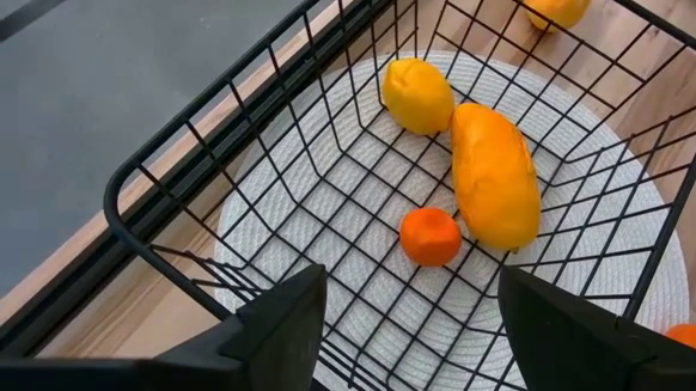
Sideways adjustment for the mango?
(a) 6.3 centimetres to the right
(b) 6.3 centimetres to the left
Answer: a
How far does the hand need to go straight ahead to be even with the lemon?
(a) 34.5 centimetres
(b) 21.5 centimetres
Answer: b
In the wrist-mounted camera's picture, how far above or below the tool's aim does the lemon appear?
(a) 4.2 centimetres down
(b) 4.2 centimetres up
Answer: b
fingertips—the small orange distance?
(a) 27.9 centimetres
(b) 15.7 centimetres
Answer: b
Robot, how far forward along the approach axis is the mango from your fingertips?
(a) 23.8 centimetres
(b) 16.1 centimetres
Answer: b
